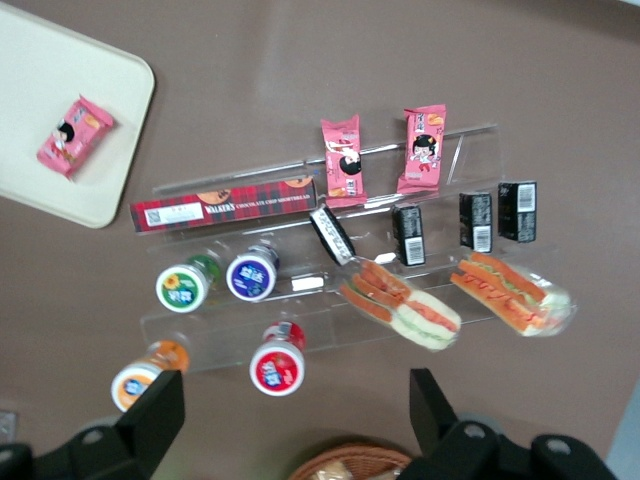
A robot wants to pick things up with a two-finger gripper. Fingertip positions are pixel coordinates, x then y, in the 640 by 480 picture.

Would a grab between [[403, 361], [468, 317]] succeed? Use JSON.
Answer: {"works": false, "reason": "slips"}

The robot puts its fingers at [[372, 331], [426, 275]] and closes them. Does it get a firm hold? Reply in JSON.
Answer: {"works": true}

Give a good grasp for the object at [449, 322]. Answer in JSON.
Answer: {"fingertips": [[367, 326], [415, 271]]}

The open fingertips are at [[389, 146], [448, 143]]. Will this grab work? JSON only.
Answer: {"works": true}

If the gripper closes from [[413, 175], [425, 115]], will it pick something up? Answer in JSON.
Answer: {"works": false, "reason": "too_narrow"}

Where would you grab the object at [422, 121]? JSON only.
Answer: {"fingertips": [[387, 151], [450, 151]]}

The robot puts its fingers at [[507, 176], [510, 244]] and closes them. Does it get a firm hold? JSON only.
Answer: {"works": false, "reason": "blocked"}

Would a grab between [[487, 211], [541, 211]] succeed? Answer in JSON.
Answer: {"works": true}

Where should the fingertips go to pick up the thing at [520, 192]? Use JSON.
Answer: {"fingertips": [[488, 210], [539, 212]]}

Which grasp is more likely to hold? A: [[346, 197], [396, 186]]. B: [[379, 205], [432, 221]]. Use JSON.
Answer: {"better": "B", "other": "misses"}

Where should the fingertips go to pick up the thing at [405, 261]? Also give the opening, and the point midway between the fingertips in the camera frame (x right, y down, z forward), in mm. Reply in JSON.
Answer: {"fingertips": [[382, 221], [427, 242]], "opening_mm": 64, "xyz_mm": [102, -11, 488]}

